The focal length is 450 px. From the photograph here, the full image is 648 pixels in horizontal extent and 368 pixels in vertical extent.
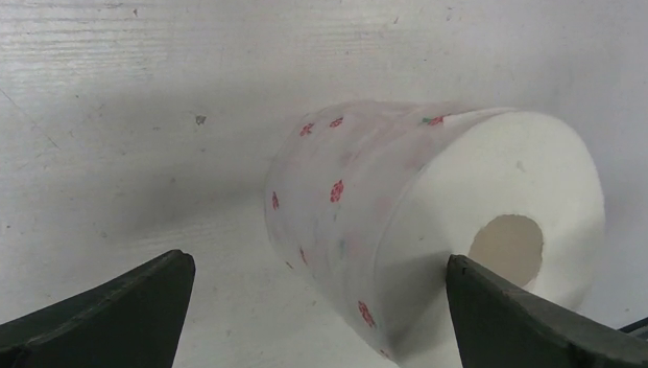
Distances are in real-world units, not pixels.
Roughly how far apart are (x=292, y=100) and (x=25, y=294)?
15.4 cm

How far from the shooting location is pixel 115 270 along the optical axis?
21.5 centimetres

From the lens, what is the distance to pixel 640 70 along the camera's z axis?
35.2 centimetres

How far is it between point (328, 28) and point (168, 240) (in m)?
0.14

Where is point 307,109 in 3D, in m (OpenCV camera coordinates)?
(-0.009, -0.039, 0.241)

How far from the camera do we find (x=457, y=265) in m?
0.13

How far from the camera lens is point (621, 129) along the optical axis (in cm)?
35.6

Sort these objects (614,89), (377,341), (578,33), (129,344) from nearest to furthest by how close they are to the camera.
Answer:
(129,344)
(377,341)
(578,33)
(614,89)

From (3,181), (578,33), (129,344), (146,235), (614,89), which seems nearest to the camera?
(129,344)

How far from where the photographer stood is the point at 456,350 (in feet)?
0.52

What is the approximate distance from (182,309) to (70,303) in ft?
0.15

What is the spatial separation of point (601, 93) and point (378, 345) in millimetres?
294

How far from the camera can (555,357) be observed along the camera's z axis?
0.07 m

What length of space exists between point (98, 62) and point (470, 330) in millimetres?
181

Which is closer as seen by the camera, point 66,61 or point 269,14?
point 66,61

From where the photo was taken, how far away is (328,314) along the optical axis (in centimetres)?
27.1

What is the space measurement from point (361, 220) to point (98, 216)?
0.423 feet

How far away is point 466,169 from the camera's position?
146 mm

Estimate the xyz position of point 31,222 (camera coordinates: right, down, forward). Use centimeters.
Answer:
(-12.7, 1.7, 19.7)

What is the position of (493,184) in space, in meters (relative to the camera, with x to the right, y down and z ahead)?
(0.058, 0.000, 0.152)

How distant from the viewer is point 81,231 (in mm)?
206

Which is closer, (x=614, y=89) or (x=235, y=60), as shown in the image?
(x=235, y=60)

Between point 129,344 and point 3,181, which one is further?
point 3,181
